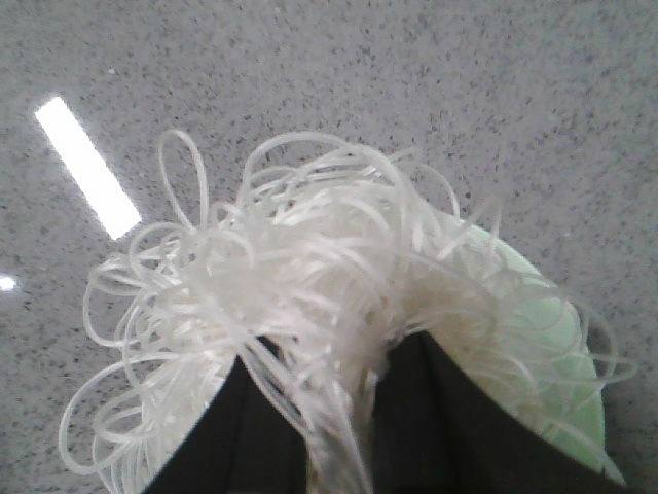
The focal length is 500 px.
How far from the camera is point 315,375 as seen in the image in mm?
100

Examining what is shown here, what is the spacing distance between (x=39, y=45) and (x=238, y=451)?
1.337 feet

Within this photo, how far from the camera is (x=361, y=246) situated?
127 millimetres

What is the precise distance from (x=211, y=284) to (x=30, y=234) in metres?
0.242

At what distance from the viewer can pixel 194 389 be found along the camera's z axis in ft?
0.490

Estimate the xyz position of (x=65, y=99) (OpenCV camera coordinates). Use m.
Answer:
(-0.183, -0.095, 0.359)

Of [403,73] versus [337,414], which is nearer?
[337,414]

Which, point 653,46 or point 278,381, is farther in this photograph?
point 653,46

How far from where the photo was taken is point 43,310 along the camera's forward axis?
293 millimetres

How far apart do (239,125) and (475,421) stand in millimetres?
266

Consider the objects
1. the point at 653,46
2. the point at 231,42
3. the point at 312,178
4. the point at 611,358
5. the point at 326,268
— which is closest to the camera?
the point at 326,268

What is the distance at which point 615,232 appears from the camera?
0.805 feet

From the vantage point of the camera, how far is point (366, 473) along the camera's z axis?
102 millimetres

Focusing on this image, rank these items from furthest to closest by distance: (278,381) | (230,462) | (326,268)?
(326,268) → (278,381) → (230,462)

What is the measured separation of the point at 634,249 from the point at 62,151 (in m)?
0.342

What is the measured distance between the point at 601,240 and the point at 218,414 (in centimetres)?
21.7

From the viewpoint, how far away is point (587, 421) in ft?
0.637

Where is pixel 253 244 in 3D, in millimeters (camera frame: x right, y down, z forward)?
(-20, 3, 137)

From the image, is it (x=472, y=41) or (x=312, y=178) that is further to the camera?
(x=472, y=41)

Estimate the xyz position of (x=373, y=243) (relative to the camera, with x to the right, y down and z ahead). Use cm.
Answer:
(1.2, 0.2, 13.0)

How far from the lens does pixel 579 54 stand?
293mm

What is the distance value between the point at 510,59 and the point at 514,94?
0.025m

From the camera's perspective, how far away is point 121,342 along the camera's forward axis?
0.269 m
